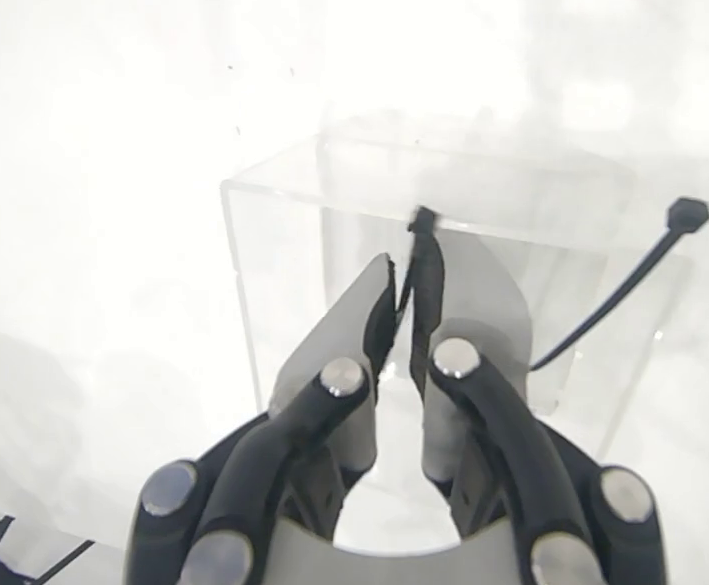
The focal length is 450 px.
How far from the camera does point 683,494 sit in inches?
5.87

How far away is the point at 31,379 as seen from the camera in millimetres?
275

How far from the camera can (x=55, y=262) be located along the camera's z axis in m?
0.20

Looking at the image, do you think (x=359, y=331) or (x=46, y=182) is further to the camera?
(x=46, y=182)

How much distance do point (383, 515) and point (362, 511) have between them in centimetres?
1.1

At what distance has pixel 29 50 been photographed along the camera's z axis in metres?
0.14

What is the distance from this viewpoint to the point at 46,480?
355 millimetres

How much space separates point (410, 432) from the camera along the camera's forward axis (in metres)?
0.18

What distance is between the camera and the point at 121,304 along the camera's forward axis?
204mm

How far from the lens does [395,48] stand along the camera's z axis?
0.10 m

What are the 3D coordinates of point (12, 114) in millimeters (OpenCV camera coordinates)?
(-105, -58, 159)

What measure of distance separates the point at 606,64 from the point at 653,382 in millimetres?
98

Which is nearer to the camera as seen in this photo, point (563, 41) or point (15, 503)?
point (563, 41)

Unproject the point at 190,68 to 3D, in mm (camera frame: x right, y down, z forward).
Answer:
(-43, -61, 124)

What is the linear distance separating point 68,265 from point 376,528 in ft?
0.59

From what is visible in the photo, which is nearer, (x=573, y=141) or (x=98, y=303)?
(x=573, y=141)
